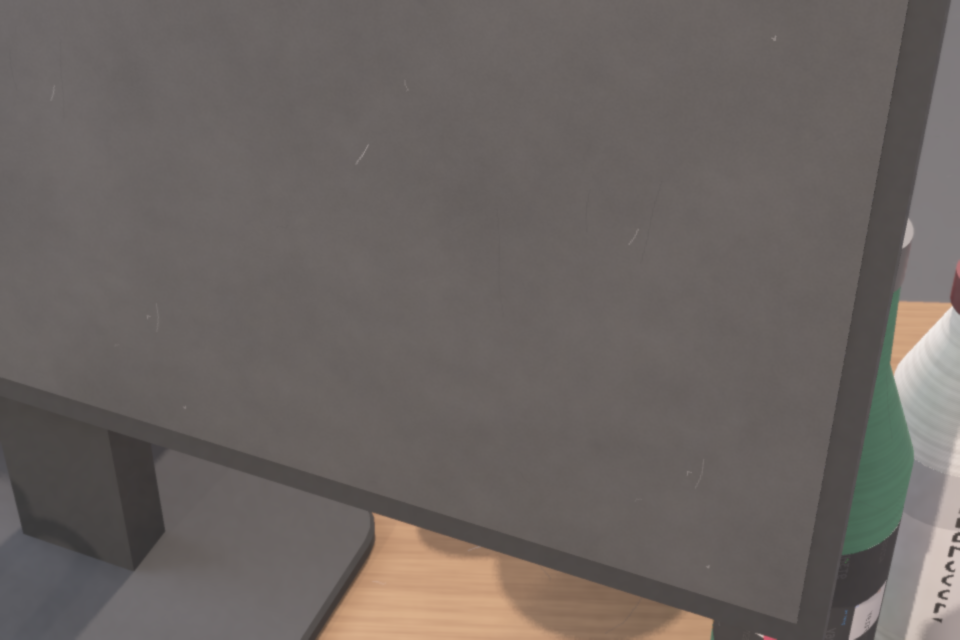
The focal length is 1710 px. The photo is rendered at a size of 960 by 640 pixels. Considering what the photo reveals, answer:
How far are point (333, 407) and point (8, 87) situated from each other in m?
0.150

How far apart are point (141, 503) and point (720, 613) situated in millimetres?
258

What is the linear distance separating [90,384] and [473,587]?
7.41 inches

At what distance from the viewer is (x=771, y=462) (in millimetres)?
519

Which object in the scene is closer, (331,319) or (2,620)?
(331,319)

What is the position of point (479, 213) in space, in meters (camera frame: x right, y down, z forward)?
(0.000, -0.032, 0.506)

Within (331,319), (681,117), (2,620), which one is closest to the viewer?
(681,117)

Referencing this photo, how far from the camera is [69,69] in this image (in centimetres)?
53.8

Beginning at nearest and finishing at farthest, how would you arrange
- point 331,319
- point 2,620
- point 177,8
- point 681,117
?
point 681,117, point 177,8, point 331,319, point 2,620

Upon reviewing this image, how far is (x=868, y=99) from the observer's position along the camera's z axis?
43.2 cm

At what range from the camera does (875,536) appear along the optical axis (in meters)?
0.578

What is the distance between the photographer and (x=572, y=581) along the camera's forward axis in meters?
0.721

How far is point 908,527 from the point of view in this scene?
25.40 inches

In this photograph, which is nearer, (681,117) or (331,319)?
(681,117)

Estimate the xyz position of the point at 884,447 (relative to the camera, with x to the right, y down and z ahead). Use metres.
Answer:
(0.133, 0.042, 0.560)

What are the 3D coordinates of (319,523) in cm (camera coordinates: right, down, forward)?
(-6.9, 8.7, 73.3)

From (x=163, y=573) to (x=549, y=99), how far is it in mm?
328

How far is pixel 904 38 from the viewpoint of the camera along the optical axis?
1.374 feet

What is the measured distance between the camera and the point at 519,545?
58.9 cm

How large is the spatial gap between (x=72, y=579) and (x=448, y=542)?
0.159 metres

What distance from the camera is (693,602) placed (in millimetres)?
571

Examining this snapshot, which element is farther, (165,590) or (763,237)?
(165,590)

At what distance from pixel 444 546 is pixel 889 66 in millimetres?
370
